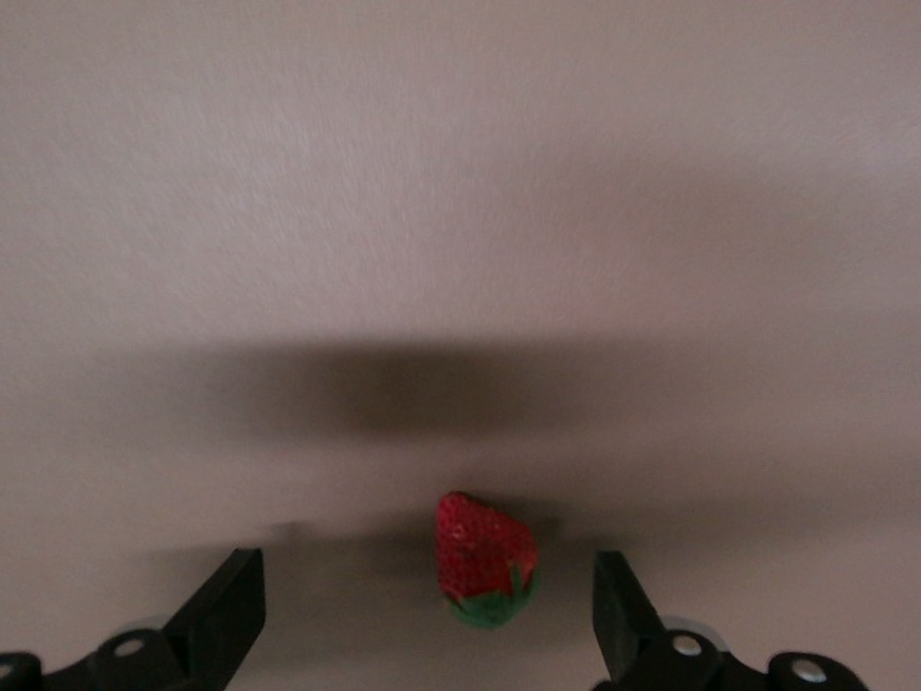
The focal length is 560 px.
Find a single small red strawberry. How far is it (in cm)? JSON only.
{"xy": [484, 559], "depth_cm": 15.1}
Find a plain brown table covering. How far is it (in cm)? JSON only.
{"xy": [461, 187], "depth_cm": 16.3}
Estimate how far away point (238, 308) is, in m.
0.157
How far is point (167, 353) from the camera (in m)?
0.155
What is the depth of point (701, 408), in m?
0.183
